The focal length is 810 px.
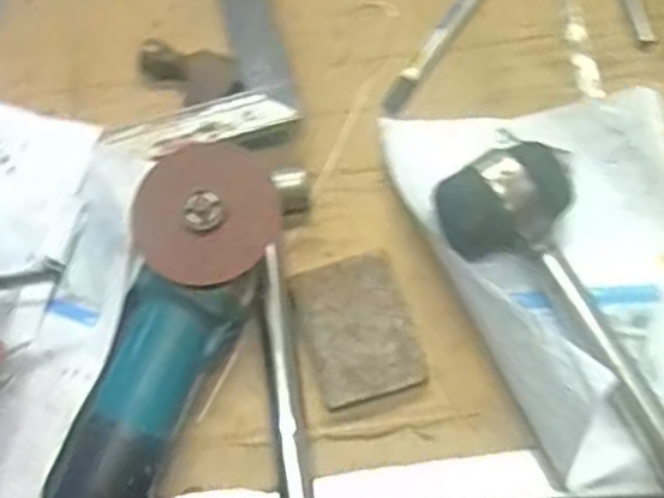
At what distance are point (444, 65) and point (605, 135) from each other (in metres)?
0.14

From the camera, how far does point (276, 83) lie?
0.61 meters

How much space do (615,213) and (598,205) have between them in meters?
0.01

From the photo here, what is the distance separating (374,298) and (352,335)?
31 millimetres

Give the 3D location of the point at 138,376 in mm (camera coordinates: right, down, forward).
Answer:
(-124, 82, 519)

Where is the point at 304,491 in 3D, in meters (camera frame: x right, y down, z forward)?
(-0.018, 0.158, 0.530)

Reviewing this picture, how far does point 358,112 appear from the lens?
638 millimetres

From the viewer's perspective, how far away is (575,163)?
0.59m

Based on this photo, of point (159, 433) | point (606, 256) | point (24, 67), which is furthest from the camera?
point (24, 67)

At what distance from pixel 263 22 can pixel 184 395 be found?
12.23 inches

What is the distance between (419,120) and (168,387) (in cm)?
27.5

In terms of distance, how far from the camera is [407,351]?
1.825ft

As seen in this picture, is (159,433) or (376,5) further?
(376,5)

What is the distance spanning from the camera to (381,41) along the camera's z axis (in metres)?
0.66

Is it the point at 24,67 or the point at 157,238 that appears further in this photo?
the point at 24,67

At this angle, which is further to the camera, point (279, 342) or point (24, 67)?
point (24, 67)

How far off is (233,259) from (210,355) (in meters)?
0.07

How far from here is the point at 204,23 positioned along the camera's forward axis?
0.66 m

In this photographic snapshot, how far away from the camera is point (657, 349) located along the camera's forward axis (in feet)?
1.83

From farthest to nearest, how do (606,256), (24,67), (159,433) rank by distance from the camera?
(24,67) > (606,256) > (159,433)

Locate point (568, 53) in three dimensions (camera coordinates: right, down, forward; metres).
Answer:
(0.189, -0.156, 0.643)

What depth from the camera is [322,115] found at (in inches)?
24.80

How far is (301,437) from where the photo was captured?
54.6 centimetres
